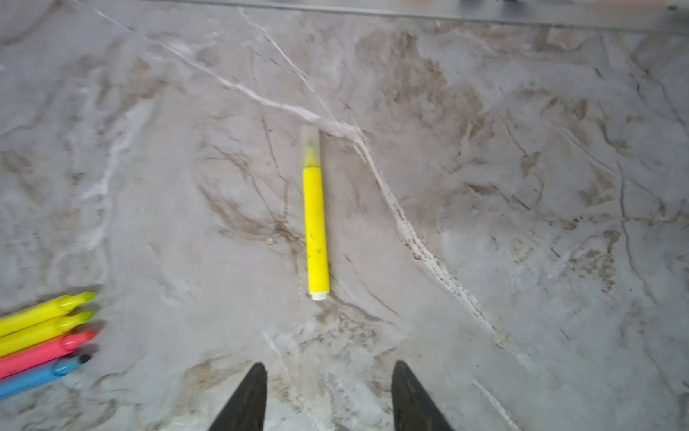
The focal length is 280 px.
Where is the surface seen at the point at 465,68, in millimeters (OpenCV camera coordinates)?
(104, -119, 248)

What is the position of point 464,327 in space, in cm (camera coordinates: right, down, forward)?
(8.8, 7.7, 20.9)

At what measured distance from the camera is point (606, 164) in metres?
0.226

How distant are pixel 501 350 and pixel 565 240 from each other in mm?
91

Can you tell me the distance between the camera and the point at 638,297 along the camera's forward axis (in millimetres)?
207

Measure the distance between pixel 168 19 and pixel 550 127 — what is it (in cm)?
37.3

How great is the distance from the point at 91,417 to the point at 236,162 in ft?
0.747

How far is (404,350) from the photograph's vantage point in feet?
0.682

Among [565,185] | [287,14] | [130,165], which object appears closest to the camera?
[565,185]

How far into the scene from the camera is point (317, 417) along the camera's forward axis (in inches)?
7.96

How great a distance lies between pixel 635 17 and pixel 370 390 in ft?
1.199

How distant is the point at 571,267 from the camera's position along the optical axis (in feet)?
0.699

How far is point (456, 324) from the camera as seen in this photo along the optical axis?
210 millimetres

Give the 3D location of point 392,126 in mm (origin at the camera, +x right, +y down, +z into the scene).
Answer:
(40, -72, 242)

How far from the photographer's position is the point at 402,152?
237mm

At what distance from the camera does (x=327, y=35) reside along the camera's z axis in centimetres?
26.2

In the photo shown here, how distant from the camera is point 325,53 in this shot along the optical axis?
259 mm

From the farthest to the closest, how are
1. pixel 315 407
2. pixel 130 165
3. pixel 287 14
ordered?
1. pixel 287 14
2. pixel 130 165
3. pixel 315 407

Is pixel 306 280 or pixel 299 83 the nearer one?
pixel 306 280

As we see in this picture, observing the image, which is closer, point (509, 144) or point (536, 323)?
point (536, 323)

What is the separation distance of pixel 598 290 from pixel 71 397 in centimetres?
41.8

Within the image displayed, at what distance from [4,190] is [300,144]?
0.976 feet
